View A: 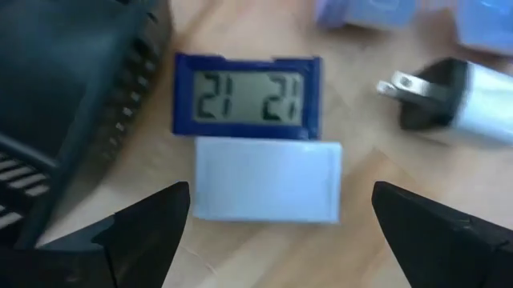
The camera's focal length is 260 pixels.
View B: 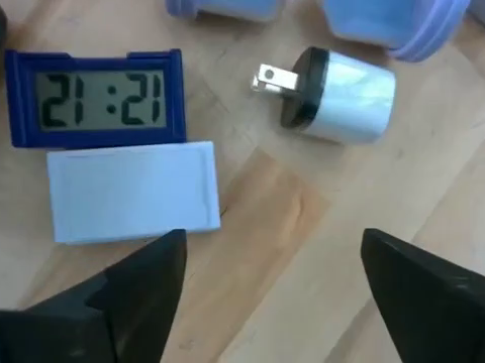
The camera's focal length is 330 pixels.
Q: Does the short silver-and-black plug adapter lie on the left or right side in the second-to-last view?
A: Right.
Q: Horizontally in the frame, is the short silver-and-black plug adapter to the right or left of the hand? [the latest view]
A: Right.
